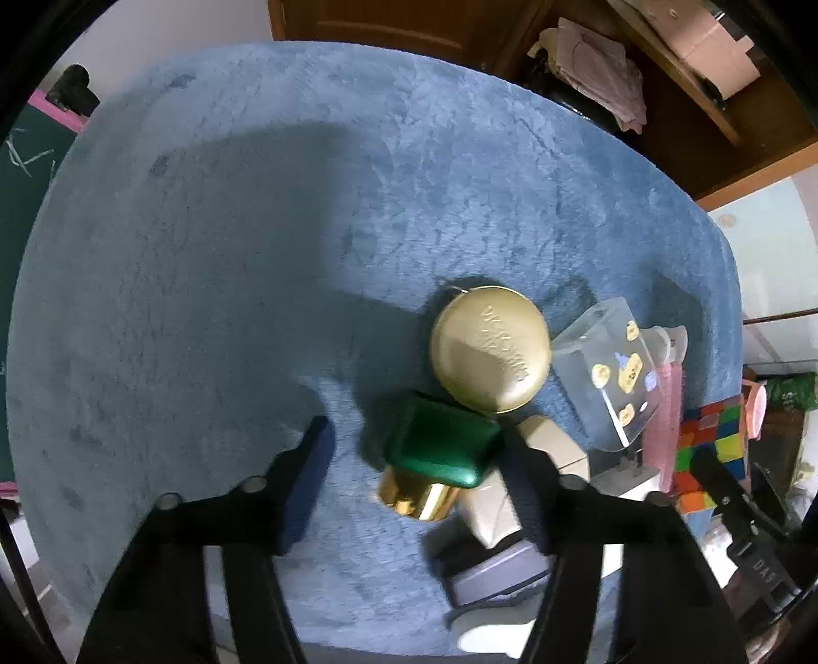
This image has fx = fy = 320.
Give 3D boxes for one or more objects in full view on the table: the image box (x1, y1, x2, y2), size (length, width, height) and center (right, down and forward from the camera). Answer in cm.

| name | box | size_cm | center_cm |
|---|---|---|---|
| clear plastic box | [552, 297, 661, 451] | [6.5, 4.4, 2.8] | [9.6, 2.0, 13.2] |

